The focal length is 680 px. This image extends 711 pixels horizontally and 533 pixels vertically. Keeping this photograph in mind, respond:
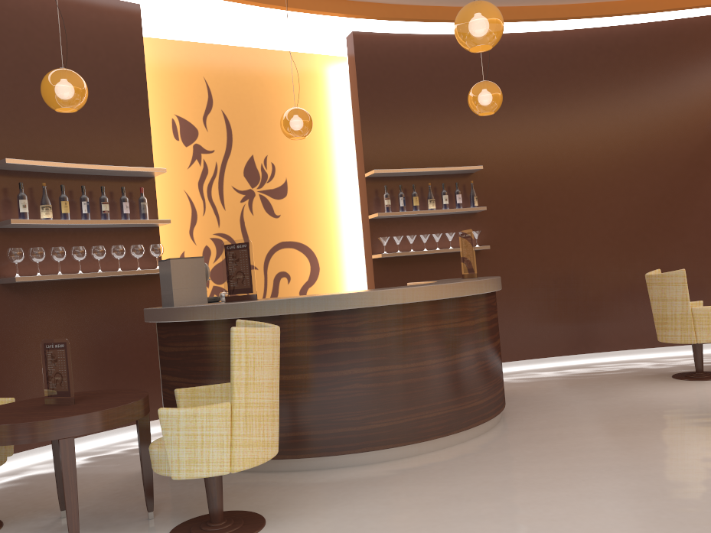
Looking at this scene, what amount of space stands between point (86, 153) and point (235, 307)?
93.5 inches

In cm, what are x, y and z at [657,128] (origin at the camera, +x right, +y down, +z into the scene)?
(344, -157, 767)

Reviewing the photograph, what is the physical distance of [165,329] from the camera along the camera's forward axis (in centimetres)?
477

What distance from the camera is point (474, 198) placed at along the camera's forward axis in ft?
24.2

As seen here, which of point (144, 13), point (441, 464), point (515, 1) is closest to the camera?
point (441, 464)

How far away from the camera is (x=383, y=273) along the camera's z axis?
23.7 feet

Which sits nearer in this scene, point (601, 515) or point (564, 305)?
point (601, 515)

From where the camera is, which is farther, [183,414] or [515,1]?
[515,1]

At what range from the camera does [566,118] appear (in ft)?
25.3

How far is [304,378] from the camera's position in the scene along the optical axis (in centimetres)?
426

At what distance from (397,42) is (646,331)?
4.27 m

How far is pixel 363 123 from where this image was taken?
7.21 meters

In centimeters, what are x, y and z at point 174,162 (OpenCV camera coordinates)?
(-185, -106, 698)

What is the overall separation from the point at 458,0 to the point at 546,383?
4053 millimetres

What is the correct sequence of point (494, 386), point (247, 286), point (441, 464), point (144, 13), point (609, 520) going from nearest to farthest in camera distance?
point (609, 520)
point (441, 464)
point (247, 286)
point (494, 386)
point (144, 13)

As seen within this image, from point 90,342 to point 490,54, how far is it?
519cm

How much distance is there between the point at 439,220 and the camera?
7446 mm

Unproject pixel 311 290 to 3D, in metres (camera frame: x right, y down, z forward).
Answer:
(-0.50, 0.27, 7.65)

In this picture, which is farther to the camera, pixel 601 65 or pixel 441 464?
pixel 601 65

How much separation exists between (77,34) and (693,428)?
18.4ft

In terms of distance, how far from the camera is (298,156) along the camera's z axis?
7.66m

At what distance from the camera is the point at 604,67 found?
771 centimetres

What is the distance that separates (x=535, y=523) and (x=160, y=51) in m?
5.87
